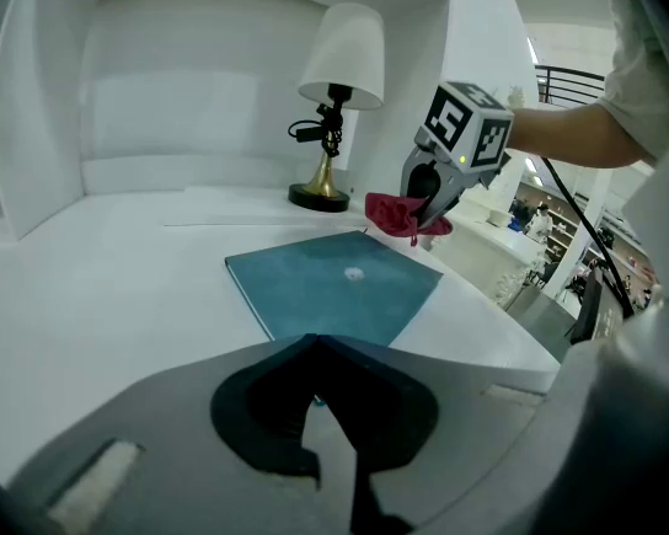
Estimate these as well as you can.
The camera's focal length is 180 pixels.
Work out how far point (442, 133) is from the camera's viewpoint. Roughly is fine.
16 cm
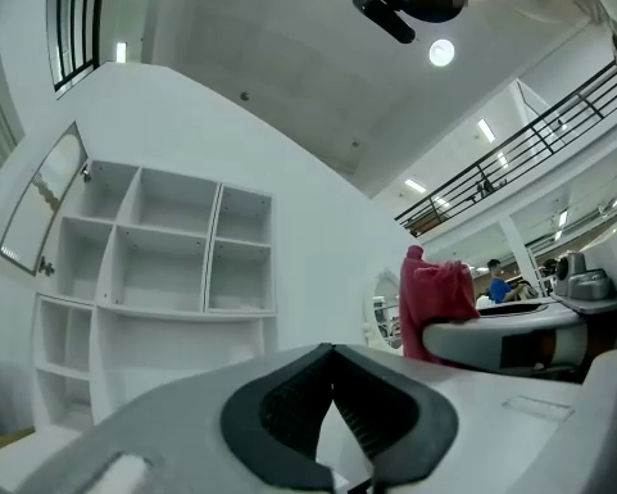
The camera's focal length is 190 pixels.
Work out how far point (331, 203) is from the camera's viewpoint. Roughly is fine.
156 cm
